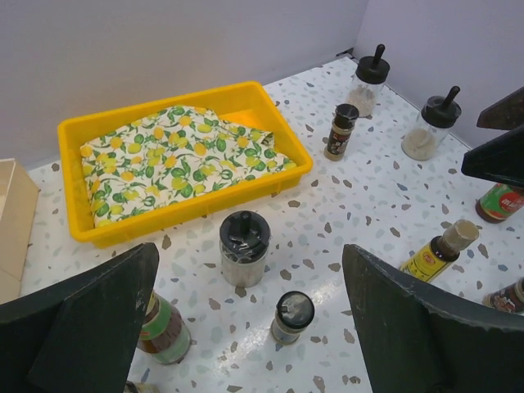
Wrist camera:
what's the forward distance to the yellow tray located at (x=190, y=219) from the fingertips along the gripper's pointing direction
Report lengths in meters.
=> ~0.239 meters
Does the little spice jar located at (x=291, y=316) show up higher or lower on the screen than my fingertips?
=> Lower
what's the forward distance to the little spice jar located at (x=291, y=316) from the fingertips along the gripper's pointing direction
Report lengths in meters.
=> ~0.052 meters
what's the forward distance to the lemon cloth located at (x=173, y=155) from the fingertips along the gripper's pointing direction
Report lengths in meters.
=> ~0.326 meters
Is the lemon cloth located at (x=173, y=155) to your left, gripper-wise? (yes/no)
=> Yes
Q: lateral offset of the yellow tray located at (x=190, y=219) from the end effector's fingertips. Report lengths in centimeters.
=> Left 11.4 centimeters
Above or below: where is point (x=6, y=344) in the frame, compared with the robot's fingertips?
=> Below
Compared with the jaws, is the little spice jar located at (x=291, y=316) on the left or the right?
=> Right
